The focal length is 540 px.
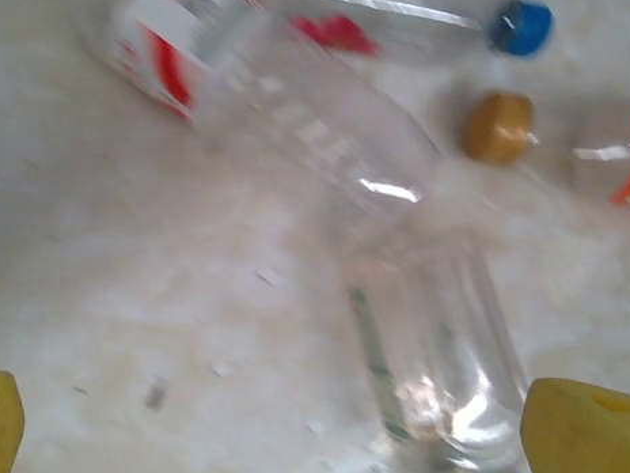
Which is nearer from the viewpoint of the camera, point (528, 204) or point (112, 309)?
point (112, 309)

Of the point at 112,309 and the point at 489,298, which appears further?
the point at 489,298

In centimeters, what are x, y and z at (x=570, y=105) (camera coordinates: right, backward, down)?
(15.7, -33.7, -8.1)

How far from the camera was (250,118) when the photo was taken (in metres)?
0.249

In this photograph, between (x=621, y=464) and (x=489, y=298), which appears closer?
(x=621, y=464)

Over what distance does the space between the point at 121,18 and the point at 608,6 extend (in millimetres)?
316

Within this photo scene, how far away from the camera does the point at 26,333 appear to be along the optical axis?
0.241 metres

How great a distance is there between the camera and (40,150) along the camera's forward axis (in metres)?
0.255

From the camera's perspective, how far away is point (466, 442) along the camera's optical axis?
24.1 cm

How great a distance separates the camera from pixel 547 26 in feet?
0.964

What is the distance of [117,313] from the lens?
0.828 feet

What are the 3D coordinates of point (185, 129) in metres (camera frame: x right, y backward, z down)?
(-0.069, -0.275, -0.056)

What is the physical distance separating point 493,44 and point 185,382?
24.8 cm

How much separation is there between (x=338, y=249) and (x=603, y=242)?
0.161 meters

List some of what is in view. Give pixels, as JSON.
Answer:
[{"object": "clear bottle", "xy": [440, 352]}]

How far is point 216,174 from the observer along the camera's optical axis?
276 mm

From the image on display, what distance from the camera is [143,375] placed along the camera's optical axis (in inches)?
9.88

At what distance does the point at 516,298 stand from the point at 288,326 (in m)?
0.129
